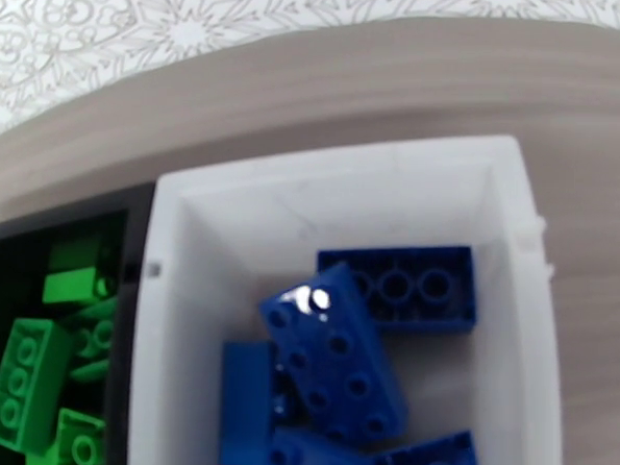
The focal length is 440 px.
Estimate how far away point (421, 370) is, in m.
0.175
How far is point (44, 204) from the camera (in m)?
0.277
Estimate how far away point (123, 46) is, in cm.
29.3
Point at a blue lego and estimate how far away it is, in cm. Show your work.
Location: (339, 358)
Edge pixels: (297, 285), (370, 442)
Span in pixels = √((370 - 297)² + (442 - 285)²) = 173 px
Real span ≈ 6.2 cm
Depth = focal length · real span / span in pixels = 440 · 6.2 / 173 = 15.8 cm
